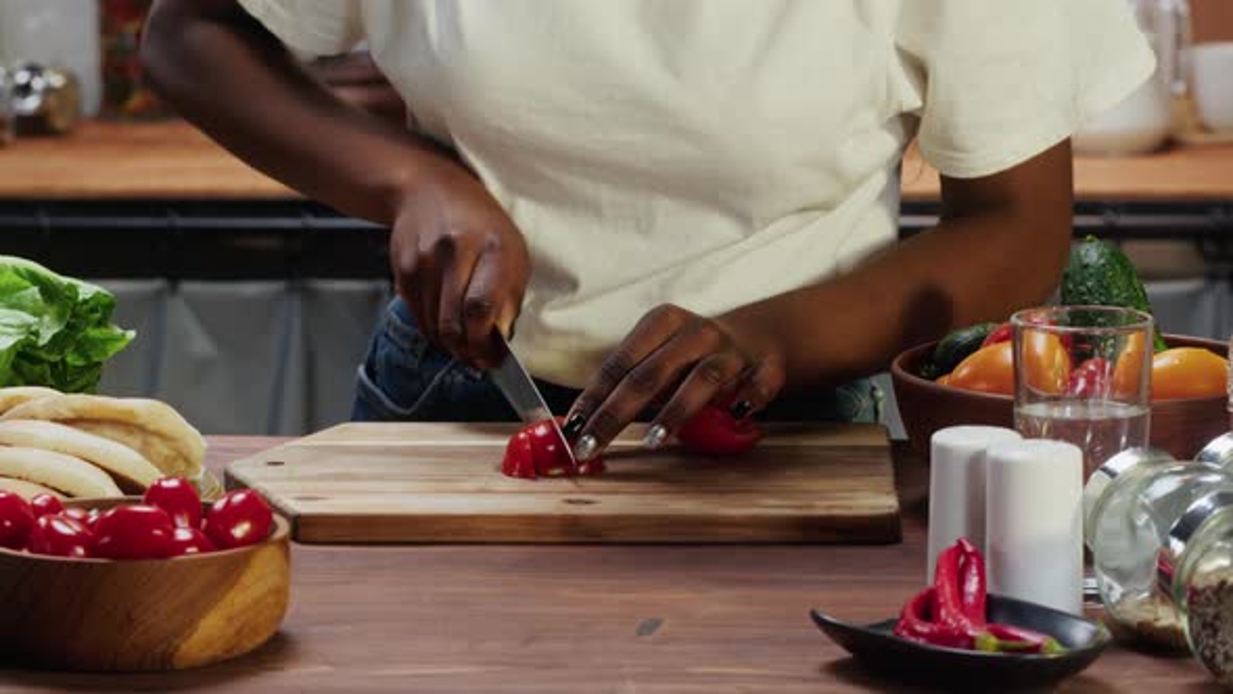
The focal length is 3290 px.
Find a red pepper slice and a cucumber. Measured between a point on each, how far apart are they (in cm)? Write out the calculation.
Red pepper slice: at (544, 454), depth ≈ 212.5 cm
Cucumber: at (1104, 281), depth ≈ 226.7 cm
Offset across the image ≈ 39.9 cm
Depth offset = 226.7 − 212.5 = 14.2 cm
Distance = √(offset across the image² + depth offset²) = √(39.9² + 14.2²) = 42.4 cm
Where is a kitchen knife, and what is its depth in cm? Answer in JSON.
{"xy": [523, 391], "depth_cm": 220.0}
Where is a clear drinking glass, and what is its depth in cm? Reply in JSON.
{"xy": [1083, 377], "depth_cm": 195.6}
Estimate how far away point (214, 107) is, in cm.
241.3
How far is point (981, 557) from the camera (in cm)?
182.6
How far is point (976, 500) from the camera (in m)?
1.860
